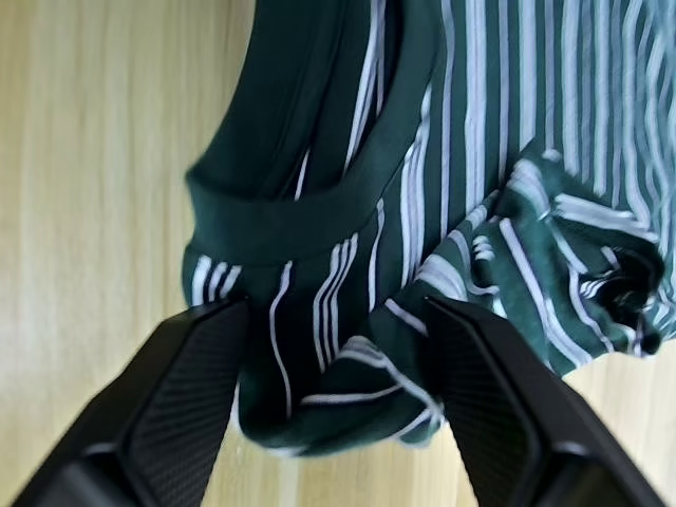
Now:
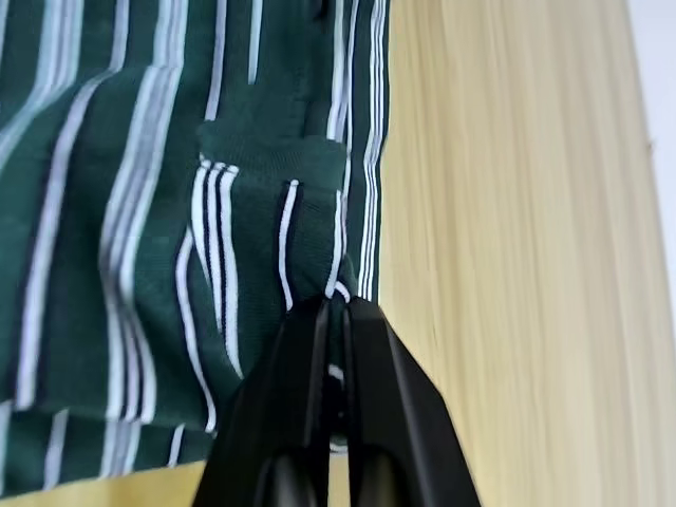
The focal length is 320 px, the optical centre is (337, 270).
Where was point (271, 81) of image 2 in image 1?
out of view
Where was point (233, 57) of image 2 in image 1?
out of view
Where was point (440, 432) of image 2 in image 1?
on the gripper
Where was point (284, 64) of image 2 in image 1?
out of view
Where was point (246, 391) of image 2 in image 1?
on the gripper
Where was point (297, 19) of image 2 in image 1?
out of view
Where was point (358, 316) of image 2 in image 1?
on the gripper
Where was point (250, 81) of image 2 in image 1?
out of view
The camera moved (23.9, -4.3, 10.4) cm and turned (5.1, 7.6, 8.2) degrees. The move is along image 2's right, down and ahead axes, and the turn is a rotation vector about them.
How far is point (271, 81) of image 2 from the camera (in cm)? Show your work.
Match in image 1: out of view, so can't triangulate
Depth ≈ 13.6 cm
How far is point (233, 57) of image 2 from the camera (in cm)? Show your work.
Match in image 1: out of view, so can't triangulate
Depth ≈ 13.4 cm
